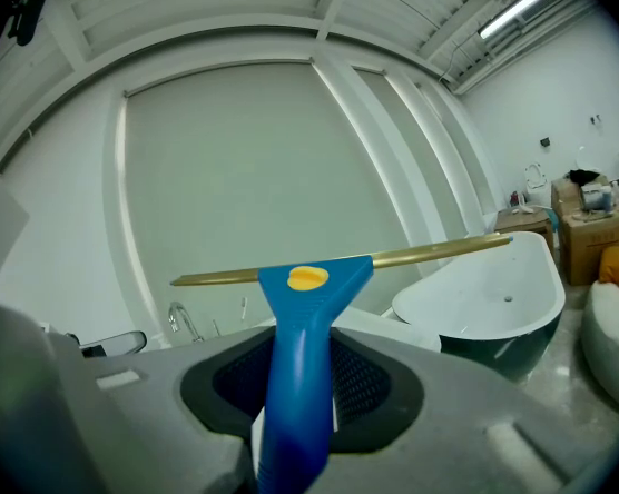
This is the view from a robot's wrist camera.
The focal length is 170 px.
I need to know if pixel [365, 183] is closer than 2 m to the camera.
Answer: yep
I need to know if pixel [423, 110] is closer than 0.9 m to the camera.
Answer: nope
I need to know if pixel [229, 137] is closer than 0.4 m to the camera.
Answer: nope
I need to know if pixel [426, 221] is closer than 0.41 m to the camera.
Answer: nope
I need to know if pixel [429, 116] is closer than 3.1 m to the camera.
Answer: yep
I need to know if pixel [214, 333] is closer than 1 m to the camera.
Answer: yep
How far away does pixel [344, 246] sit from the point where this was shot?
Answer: The camera sees pixel [344, 246] at a depth of 0.917 m.
